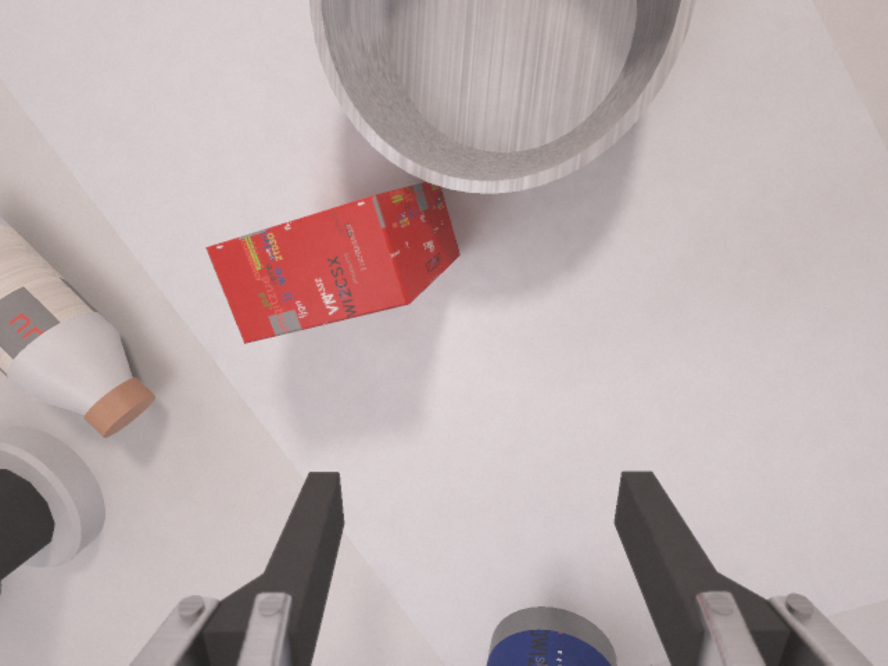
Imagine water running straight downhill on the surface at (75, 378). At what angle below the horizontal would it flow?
43 degrees
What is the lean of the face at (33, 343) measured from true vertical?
55 degrees
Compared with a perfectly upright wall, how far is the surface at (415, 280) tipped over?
0 degrees
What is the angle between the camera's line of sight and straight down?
23 degrees
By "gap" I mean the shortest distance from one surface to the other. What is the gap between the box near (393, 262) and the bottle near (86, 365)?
11.4 centimeters
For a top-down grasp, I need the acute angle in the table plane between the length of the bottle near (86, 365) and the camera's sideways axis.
45 degrees
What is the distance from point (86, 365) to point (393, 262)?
18.8 centimeters
